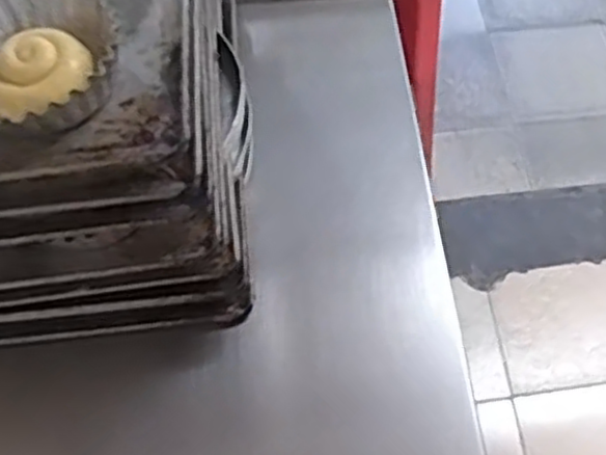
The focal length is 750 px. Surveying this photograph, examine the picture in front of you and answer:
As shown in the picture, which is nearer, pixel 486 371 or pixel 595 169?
pixel 486 371

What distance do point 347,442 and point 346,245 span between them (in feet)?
0.518

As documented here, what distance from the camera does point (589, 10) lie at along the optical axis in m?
1.961

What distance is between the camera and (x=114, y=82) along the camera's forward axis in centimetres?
44.1

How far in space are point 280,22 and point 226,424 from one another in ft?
1.242

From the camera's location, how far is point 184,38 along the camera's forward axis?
0.450 meters

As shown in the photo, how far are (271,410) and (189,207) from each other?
214mm

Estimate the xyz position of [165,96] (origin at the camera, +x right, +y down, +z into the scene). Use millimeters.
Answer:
(-72, -70, 427)

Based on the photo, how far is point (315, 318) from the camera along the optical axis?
1.976ft

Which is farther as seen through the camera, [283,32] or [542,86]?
[542,86]

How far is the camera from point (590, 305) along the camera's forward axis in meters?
1.450

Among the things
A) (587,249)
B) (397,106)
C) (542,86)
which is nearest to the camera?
(397,106)

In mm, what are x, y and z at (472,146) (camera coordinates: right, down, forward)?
(394, -183, 1713)

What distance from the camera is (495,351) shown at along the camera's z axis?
1399 mm

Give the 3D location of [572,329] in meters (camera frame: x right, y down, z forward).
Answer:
(0.535, 0.202, 1.427)

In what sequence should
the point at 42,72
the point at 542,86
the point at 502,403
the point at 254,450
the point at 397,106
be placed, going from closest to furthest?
the point at 42,72, the point at 254,450, the point at 397,106, the point at 502,403, the point at 542,86

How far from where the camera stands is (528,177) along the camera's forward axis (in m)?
1.676

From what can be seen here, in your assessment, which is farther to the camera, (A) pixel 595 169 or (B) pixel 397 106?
(A) pixel 595 169

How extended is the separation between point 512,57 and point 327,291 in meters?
1.456

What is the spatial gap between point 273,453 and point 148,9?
1.103 feet

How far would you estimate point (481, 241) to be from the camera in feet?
5.113

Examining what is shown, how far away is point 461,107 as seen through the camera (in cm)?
179.0

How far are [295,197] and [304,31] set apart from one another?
192 millimetres
